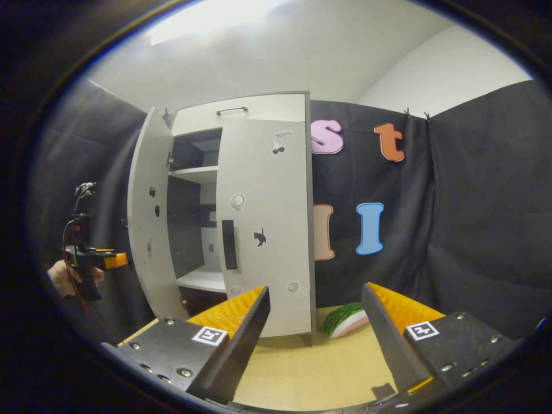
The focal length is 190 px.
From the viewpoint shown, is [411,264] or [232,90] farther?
[232,90]

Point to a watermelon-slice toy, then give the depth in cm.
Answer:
(345, 318), 59.5 cm

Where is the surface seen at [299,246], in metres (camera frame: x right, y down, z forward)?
(0.065, 0.130, 0.515)

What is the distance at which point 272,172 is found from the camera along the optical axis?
52.2 centimetres

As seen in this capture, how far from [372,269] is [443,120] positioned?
3.865 ft

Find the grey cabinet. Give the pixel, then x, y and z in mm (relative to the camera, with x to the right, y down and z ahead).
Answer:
[242, 115], at (-130, -357, 564)

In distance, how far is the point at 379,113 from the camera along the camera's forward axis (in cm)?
87.8

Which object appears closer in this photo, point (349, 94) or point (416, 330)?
point (416, 330)

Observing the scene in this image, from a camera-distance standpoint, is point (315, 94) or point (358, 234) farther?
point (315, 94)

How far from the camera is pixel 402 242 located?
32.66 inches

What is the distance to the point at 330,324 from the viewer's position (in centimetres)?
60.9

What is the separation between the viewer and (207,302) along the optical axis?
2.305 ft

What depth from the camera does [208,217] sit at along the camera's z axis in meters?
0.875

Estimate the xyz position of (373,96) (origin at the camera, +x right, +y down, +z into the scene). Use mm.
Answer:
(1135, -1621, 1702)

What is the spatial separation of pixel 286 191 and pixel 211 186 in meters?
0.499

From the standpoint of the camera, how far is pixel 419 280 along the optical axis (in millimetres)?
813

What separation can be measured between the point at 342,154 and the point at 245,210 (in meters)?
0.643

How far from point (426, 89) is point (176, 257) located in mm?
2040

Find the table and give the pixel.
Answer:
(311, 368)

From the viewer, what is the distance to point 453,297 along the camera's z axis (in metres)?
0.515
